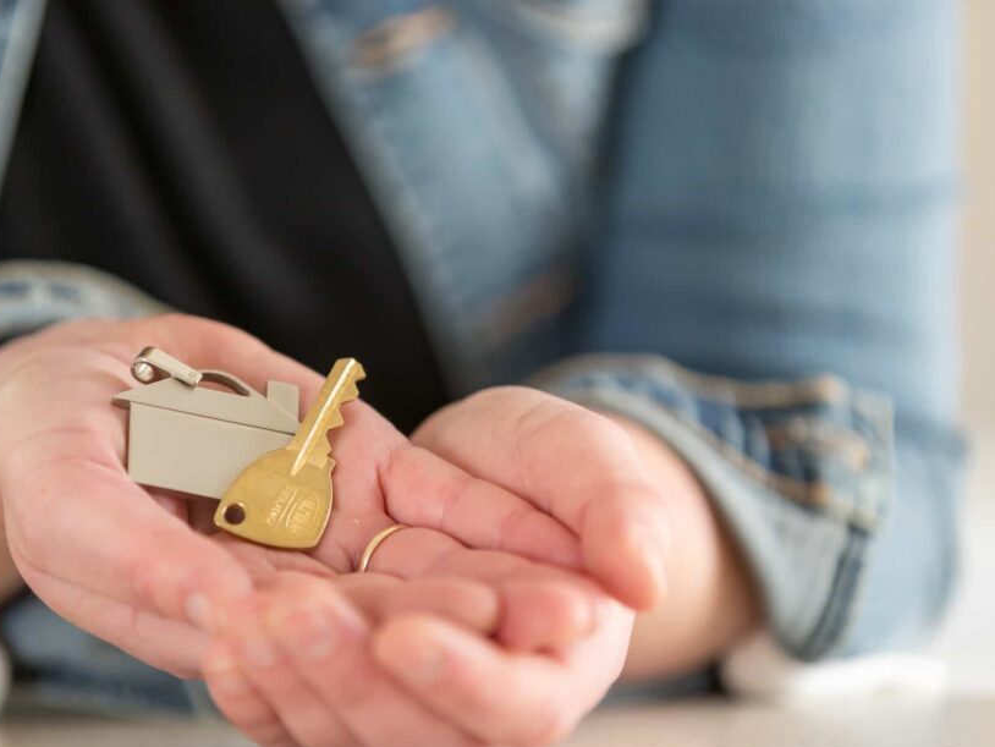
Operator: How far should the jaws open to grab the house-shaped keychain? Answer in centimetres. No need to be exact. Number only.
Robot: 4
Operator: How long does the gold key measure from end to end? Answer in centimetres. No need to be exact. Number only.
Robot: 5
Operator: At what distance from the camera does the house-shaped keychain appear? Answer in centimetres. No need to be exact. Number only.
Robot: 52
